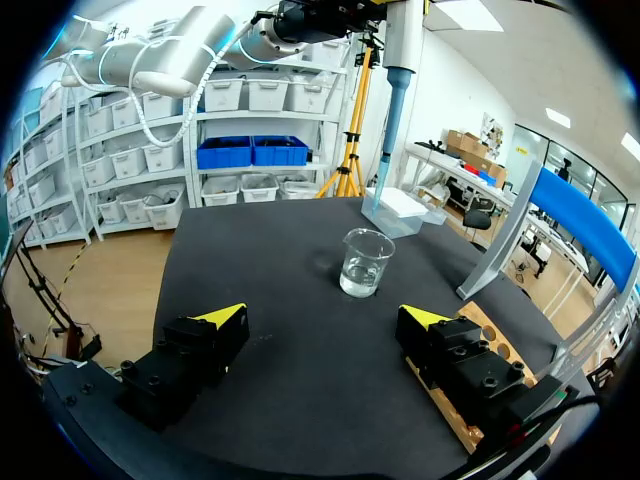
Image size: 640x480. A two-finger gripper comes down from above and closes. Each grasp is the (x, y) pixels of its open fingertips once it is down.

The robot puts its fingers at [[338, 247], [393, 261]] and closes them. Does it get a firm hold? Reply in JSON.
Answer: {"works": true}

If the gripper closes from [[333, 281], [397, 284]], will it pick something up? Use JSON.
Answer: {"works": false, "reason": "slips"}

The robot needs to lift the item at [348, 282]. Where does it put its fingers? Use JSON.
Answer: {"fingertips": [[334, 249], [394, 269]]}

